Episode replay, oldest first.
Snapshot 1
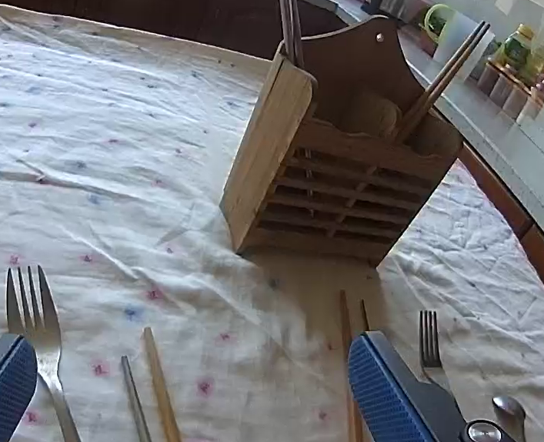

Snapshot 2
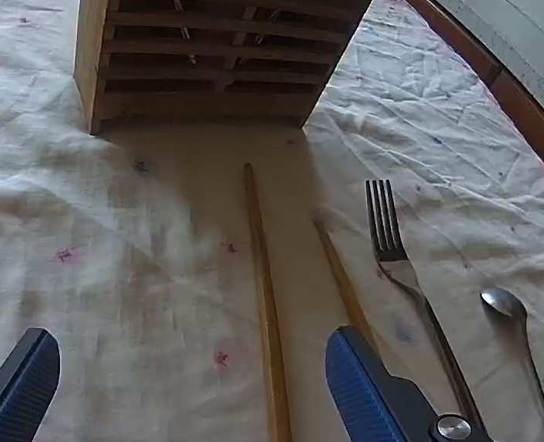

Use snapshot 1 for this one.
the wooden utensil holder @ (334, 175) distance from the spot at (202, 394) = 17 cm.
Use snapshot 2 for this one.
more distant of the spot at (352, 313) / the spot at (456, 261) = The spot at (456, 261).
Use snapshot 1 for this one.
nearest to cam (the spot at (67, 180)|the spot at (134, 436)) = The spot at (134, 436).
